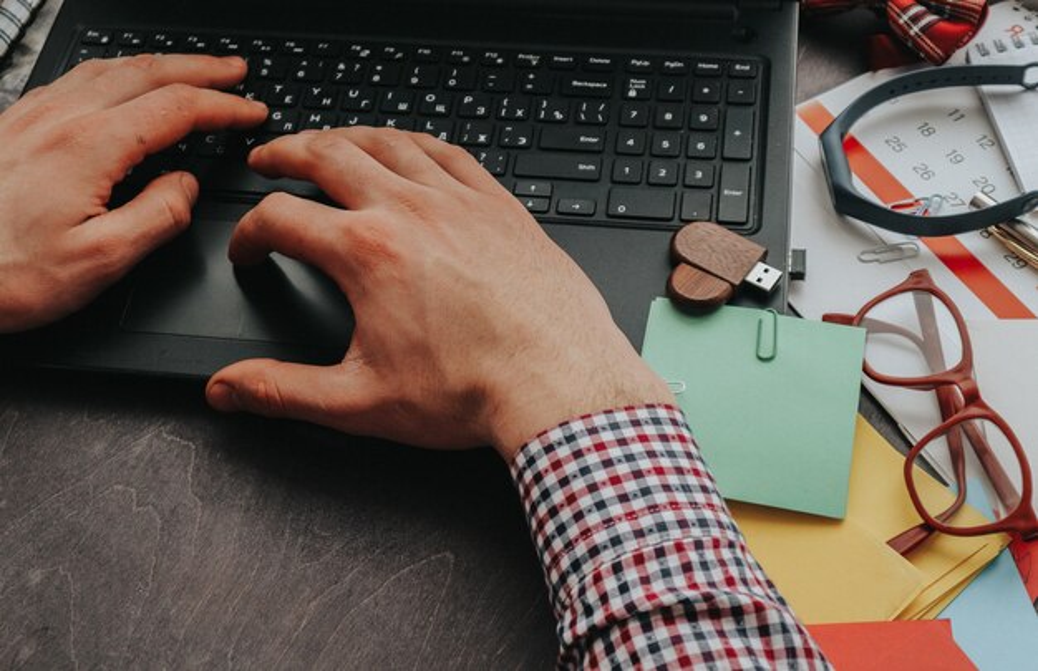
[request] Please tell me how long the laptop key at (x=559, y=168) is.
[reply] ~3.8 centimetres
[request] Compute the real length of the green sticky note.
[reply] ~11.5 centimetres
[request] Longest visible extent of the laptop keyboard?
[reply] ~32.3 centimetres
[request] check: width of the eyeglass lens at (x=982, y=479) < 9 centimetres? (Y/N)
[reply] Y
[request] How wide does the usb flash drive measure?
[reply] ~3.5 centimetres
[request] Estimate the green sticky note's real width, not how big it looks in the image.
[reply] ~8.2 centimetres
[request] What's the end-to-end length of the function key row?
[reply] ~32.2 centimetres
